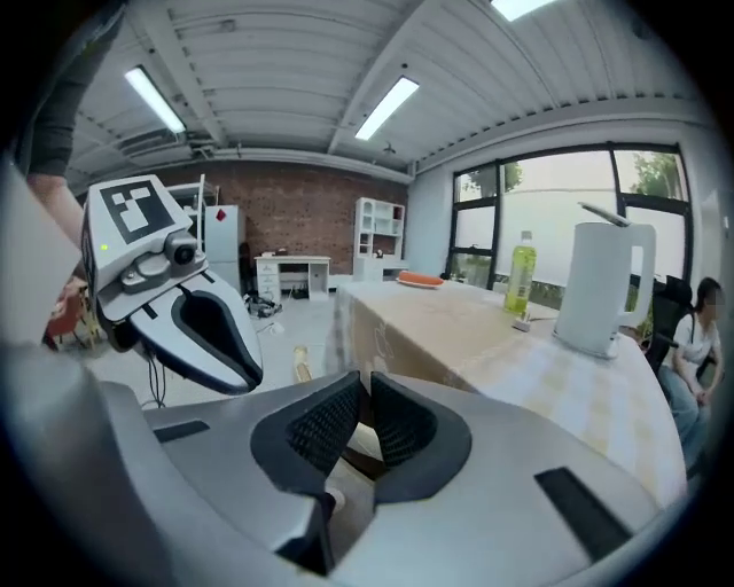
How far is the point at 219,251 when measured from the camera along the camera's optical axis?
2.091m

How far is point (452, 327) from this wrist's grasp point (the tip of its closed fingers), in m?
0.243

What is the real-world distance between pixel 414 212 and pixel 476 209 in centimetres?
135.1

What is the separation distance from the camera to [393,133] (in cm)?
223.3

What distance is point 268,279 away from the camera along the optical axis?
2.569 metres

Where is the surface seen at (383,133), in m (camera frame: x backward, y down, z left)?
(-2.247, -2.549, -0.279)

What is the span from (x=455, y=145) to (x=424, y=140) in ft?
1.801

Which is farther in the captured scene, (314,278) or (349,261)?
(349,261)

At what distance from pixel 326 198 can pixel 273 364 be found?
3.041m

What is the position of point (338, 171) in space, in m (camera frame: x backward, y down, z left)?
(-3.072, -2.385, 0.561)

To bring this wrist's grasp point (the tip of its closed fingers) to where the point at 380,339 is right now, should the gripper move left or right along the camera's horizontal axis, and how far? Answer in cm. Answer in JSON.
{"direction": "right", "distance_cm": 3.4}

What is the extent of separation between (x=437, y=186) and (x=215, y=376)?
3.779 metres

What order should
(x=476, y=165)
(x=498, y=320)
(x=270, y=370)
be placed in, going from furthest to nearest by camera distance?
(x=476, y=165)
(x=270, y=370)
(x=498, y=320)

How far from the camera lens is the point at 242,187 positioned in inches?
95.86

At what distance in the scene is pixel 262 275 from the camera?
2.506 metres

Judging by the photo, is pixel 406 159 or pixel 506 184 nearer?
pixel 506 184

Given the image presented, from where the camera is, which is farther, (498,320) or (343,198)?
(343,198)

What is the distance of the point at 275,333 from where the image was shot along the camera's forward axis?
1734mm

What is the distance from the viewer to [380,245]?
366.4cm

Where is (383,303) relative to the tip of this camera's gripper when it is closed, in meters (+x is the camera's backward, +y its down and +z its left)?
(-0.298, -0.019, -0.047)

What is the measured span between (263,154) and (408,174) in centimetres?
289.6

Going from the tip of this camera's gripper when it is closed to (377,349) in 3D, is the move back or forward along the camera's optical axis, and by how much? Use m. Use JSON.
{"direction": "forward", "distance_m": 0.247}

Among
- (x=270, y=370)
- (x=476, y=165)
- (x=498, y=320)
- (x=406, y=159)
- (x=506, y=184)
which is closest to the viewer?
(x=498, y=320)

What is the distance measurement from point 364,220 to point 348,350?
10.397 feet

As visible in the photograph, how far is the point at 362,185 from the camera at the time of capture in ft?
10.911

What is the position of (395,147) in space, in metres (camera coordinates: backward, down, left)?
(-2.652, -2.639, -0.530)

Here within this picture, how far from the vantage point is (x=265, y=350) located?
1409 millimetres
